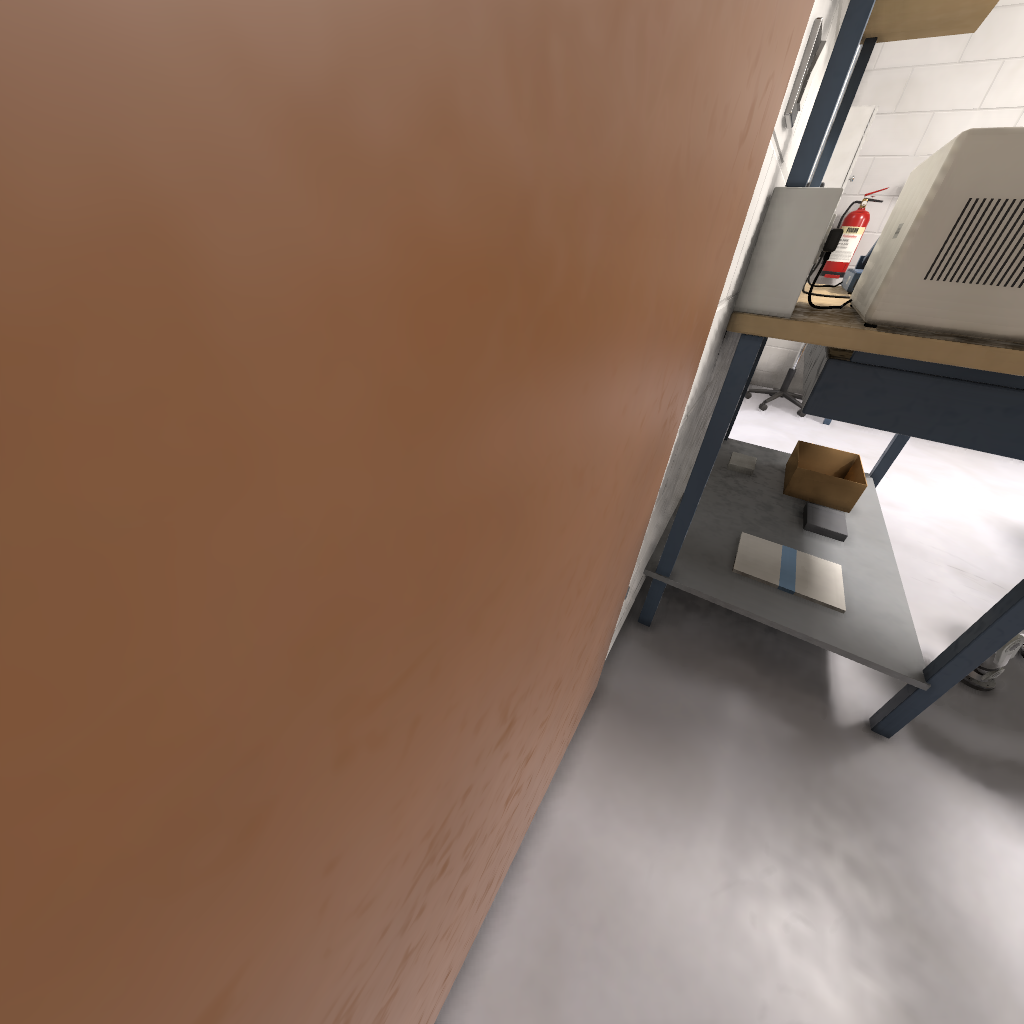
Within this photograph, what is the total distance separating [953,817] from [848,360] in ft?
3.401

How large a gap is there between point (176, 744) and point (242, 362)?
0.266 ft

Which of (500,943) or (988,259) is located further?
(500,943)

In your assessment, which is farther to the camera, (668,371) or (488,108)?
(668,371)

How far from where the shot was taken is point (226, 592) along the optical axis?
8.3cm

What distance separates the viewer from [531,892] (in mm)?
747

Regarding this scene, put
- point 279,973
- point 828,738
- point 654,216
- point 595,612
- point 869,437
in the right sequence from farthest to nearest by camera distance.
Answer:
point 869,437 → point 828,738 → point 595,612 → point 654,216 → point 279,973

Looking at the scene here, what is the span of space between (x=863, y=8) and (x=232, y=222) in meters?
0.969

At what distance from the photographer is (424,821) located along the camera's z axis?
9.56 inches

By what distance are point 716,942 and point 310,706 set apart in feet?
3.312

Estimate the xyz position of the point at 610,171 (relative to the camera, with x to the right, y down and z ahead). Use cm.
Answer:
(4.0, -13.7, 16.1)

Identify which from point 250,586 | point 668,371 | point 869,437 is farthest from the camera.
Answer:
point 869,437

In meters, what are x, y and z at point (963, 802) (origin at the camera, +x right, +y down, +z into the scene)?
(1.029, 0.662, 0.912)

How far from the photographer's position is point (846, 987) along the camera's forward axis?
673mm

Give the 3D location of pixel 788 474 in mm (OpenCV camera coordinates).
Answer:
(1116, -151, 1616)

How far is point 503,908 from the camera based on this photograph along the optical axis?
0.727m

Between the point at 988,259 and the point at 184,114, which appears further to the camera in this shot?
the point at 988,259

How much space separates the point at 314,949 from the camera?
0.576 ft

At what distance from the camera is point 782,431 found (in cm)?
268.9

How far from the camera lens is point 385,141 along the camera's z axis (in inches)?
3.11

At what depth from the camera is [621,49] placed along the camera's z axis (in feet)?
0.452

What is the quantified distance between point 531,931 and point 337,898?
2.569 feet

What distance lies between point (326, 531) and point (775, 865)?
3.755 ft
